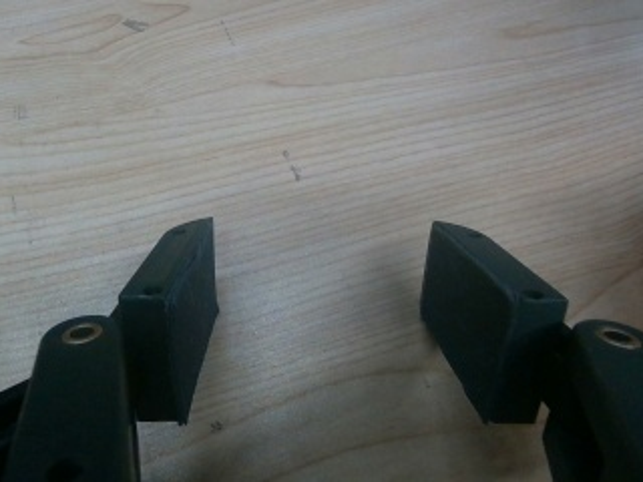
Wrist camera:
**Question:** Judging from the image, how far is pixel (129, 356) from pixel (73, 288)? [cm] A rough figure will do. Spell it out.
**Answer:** Five centimetres

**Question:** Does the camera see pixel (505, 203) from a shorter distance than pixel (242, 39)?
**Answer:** Yes

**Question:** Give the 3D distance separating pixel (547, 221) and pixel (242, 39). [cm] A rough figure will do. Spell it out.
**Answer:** Twelve centimetres

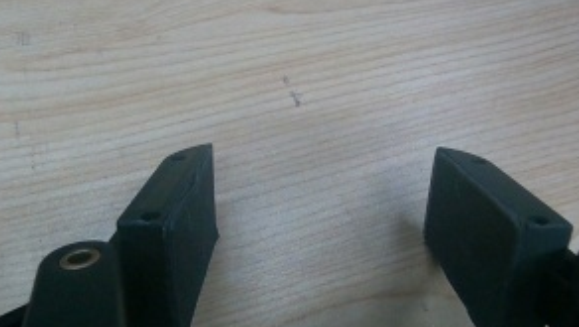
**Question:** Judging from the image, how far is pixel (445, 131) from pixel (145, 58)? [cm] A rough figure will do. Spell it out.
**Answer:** Nine centimetres

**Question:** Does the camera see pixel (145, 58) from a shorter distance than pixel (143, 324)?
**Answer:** No

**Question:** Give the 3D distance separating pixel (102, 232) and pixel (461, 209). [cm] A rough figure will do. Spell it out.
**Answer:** Eight centimetres

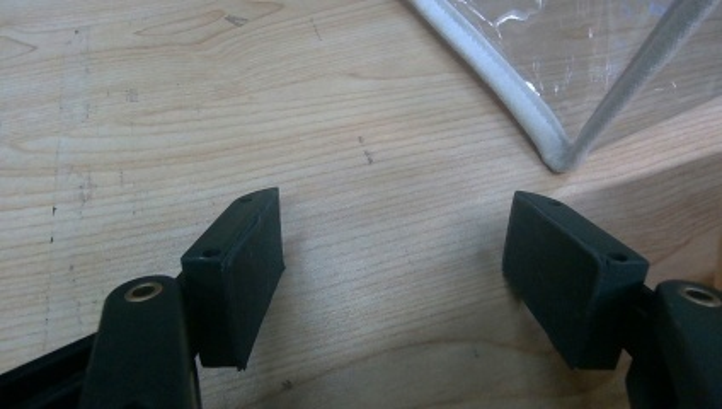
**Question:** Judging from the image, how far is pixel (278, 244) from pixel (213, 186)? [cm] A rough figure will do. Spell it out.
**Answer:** Four centimetres

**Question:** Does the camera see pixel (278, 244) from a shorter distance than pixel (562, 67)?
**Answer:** Yes

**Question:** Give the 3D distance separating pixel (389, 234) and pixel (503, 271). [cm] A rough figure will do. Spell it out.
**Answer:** Three centimetres

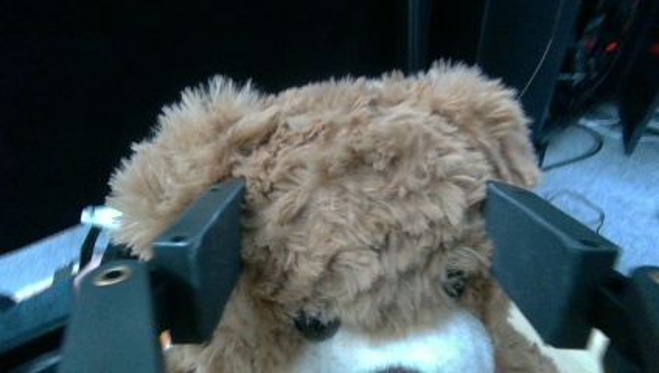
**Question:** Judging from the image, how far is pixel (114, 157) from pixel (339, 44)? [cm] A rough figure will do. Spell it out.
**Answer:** Ninety-one centimetres

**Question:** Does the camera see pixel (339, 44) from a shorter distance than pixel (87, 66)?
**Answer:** No

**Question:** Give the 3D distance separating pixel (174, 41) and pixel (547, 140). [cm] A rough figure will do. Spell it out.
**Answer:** One hundred fifty-two centimetres

